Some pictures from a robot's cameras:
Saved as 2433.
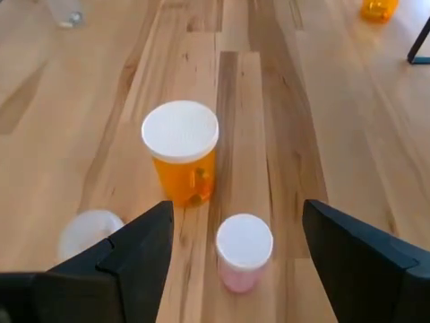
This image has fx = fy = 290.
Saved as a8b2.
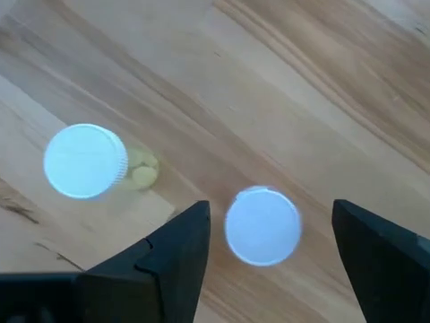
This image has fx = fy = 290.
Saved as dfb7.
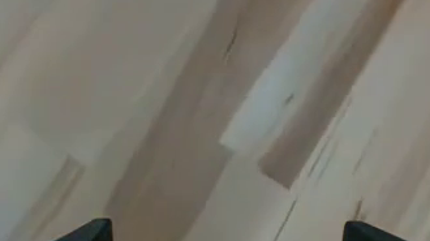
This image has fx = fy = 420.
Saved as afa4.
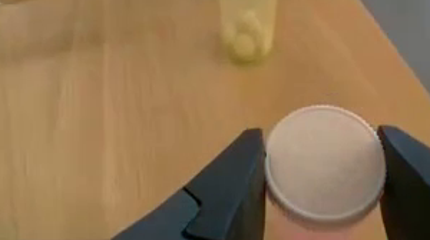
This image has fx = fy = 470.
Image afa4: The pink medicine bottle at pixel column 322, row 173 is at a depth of 9.5 centimeters.
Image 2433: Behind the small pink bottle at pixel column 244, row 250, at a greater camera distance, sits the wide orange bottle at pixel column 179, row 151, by 3.0 centimeters.
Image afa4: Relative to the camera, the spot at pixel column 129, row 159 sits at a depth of 17.9 centimeters.
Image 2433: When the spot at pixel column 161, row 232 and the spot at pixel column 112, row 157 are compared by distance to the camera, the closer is the spot at pixel column 161, row 232.
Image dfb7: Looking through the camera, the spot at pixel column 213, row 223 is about 20.2 centimeters away.
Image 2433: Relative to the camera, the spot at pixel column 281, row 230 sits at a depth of 20.0 centimeters.
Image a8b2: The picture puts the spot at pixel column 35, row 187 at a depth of 17.0 centimeters.
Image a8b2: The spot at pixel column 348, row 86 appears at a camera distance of 15.8 centimeters.
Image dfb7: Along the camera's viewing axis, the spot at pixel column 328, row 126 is 22.4 centimeters out.
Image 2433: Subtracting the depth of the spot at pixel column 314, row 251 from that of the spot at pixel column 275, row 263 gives 9.0 centimeters.
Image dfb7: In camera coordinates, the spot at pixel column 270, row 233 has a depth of 20.6 centimeters.
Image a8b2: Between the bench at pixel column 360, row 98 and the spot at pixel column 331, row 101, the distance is 1.7 centimeters.
